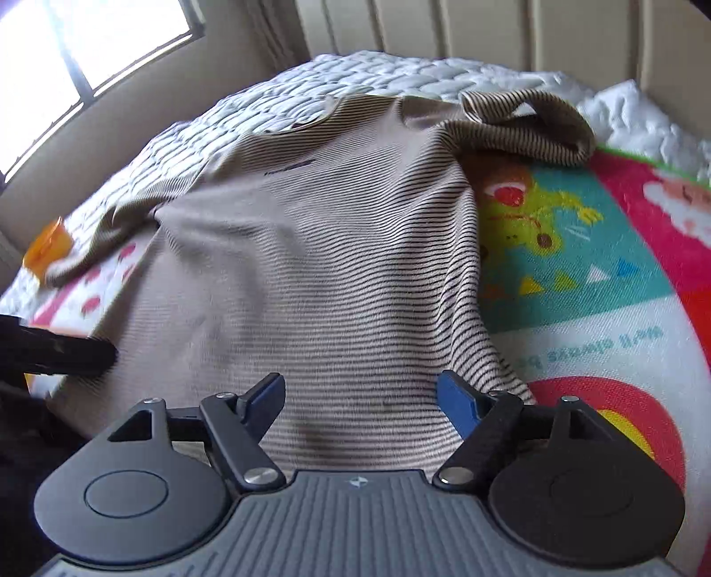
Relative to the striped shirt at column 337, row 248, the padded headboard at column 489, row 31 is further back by 17.7 cm.
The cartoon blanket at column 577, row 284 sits 16.0 cm from the camera.
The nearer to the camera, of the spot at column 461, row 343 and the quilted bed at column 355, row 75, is the spot at column 461, row 343.
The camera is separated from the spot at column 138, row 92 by 106.3 cm.
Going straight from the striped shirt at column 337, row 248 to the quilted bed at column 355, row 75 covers 50.4 cm.
